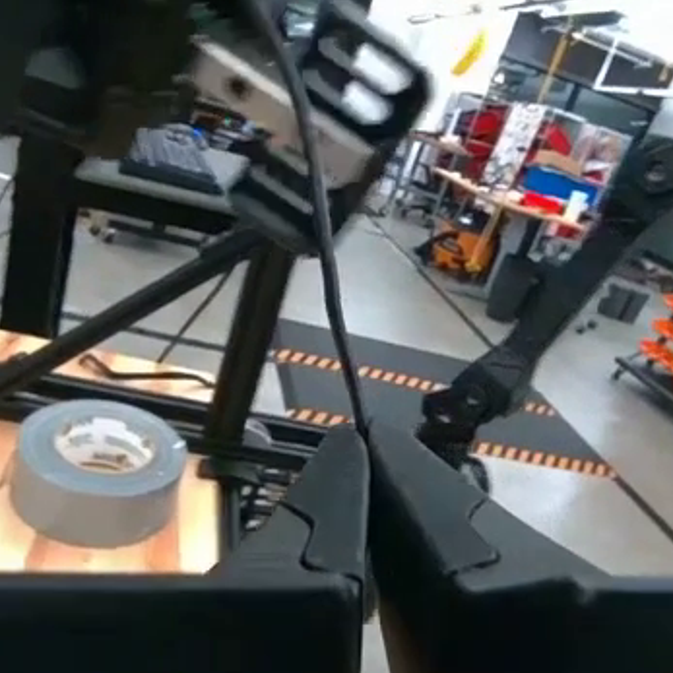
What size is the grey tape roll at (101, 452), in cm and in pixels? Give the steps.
Real size ≈ 12.6 cm
Edges: (16, 458), (176, 489)
Size in pixels = √((176 − 16)² + (489 − 458)²) = 163 px
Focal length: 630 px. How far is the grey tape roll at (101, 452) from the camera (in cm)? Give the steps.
Depth = focal length × real size / size in pixels = 630 × 12.6 / 163 = 48.7 cm
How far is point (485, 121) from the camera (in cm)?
505.9
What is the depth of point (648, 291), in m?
4.919
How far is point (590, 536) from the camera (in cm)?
218.4
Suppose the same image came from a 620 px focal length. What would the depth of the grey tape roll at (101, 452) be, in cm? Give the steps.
Depth = focal length × real size / size in pixels = 620 × 12.6 / 163 = 47.9 cm
